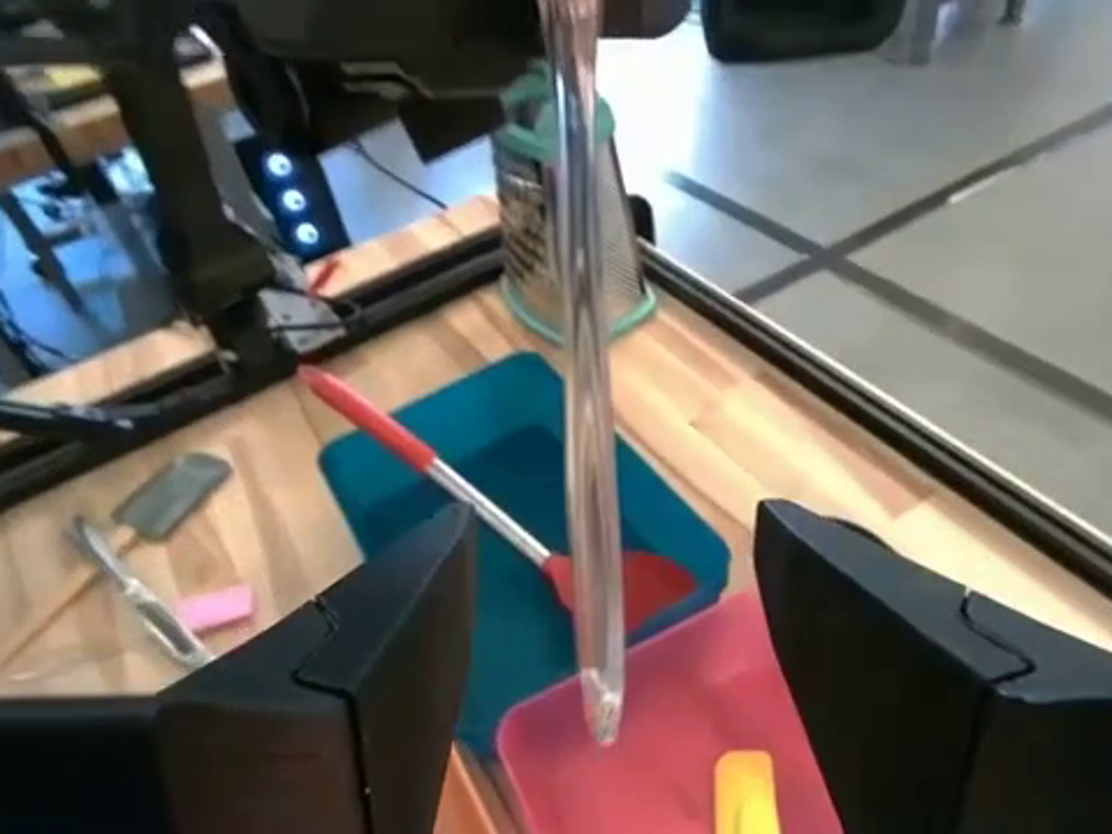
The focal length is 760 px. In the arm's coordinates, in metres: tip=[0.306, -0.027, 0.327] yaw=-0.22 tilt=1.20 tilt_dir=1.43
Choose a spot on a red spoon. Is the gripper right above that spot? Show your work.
Red spoon: pixel (659, 580)
Where the gripper would land: below the picture
Error right in the picture ≈ -0.008 m
Error up in the picture ≈ 0.211 m
Picture right, in the arm's axes = (cos(yaw), sin(yaw)) = (cos(-0.22), sin(-0.22)) = (0.976, -0.218)
Picture up, in the arm's axes = (-sin(yaw), cos(yaw)) = (0.218, 0.976)
Move = error right × picture right + error up × picture up = -0.008 × (0.976, -0.218) + 0.211 × (0.218, 0.976) = (0.038, 0.208) m
Target = tip + move = (0.306, -0.027) + (0.038, 0.208) = (0.344, 0.181) m
Distance to move = √(0.038² + 0.208²) = 0.211 m
Lined up (within 0.02 m)? 0.211 ≥ 0.02, so no
